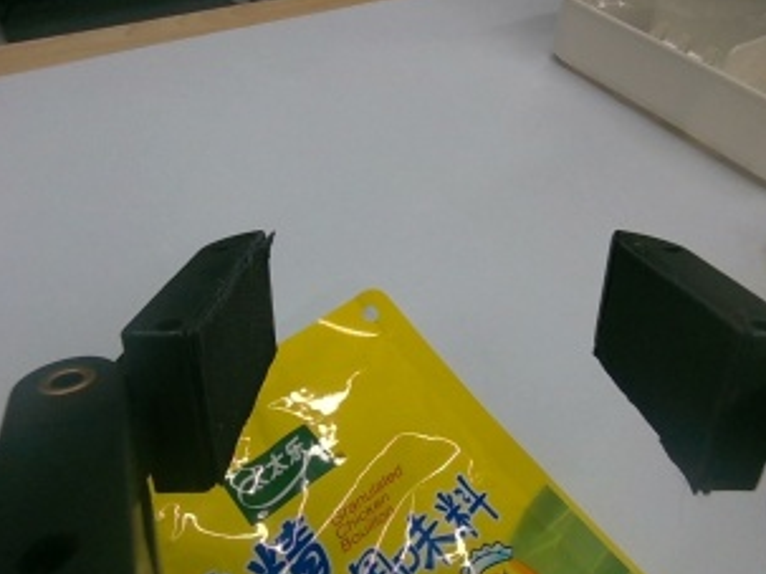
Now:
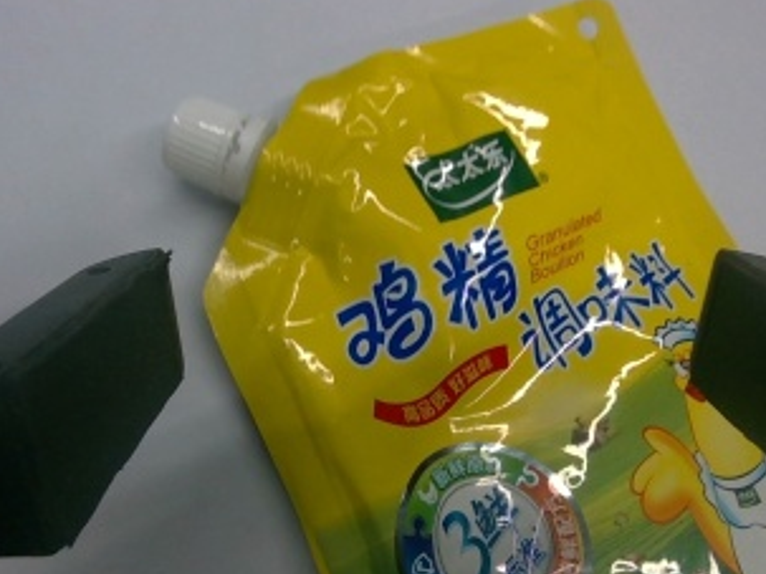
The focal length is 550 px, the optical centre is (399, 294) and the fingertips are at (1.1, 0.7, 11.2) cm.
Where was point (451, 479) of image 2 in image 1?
out of view
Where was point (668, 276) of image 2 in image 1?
[474, 504]
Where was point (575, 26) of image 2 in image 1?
[359, 316]
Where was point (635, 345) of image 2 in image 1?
out of view
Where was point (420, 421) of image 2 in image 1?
out of view
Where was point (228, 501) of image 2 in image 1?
out of view
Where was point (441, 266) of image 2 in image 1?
[254, 566]
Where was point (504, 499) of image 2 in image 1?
out of view
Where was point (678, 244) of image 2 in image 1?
[482, 470]
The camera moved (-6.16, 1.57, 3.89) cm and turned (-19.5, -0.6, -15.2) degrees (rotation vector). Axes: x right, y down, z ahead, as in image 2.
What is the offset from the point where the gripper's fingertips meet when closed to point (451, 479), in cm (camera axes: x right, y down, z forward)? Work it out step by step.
Same point in image 1: out of view, so can't triangulate
Depth ≈ 12.0 cm
Right of the camera = (x - centre x) * depth / focal length = (451 - 399) * 12.0 / 550 = 1.1 cm
Down from the camera = (y - centre y) * depth / focal length = (479 - 294) * 12.0 / 550 = 4.0 cm
From the fingertips = (right, down, depth) - fingertips = (1.1, 4.0, 12.0) - (1.1, 0.7, 11.2) = (0.0, 3.3, 0.8) cm
Is that point where the fingertips would close? no
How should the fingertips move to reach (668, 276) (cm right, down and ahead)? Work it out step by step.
Same point in image 1: (474, 504)
Lens distortion: small
Without the rotation = (474, 504) rotated by (19.5, 0.6, 15.2) degrees = (444, 321)
Shift in x = 444 - 668 = -224 px
Pixels from centre = 444 - 399 = 45 px
Depth = (focal length * move right - pixels from centre * move ahead) / shift = (550 * (-6.16) - 45 * 3.89) / (-224) = (-3388 - 175.05) / (-224) = -3563.05 / (-224) = 15.9 cm
Right of the camera = (x - centre x) * depth / focal length = (668 - 399) * 15.9 / 550 = 7.8 cm
Down from the camera = (y - centre y) * depth / focal length = (276 - 294) * 15.9 / 550 = -0.5 cm
From the fingertips = (right, down, depth) - fingertips = (7.8, -0.5, 15.9) - (1.1, 0.7, 11.2) = (6.7, -1.2, 4.7) cm
Is that point where the fingertips would close? no
